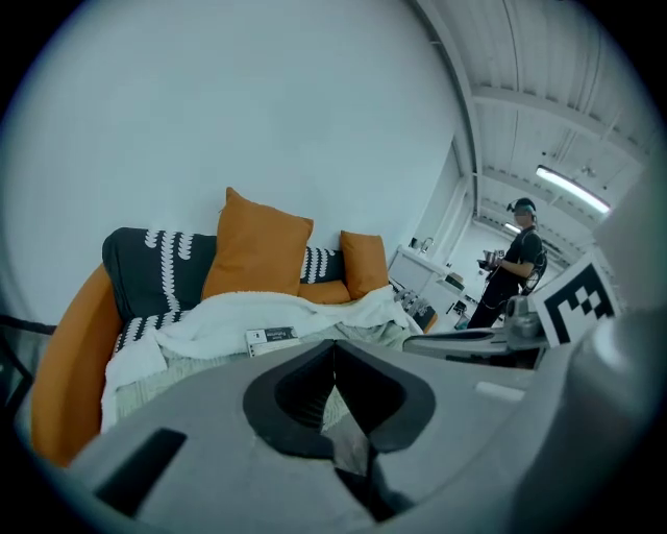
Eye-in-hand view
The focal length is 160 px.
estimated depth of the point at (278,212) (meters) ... 0.554
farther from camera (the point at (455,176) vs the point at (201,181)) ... point at (455,176)
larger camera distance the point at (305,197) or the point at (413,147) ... point at (413,147)
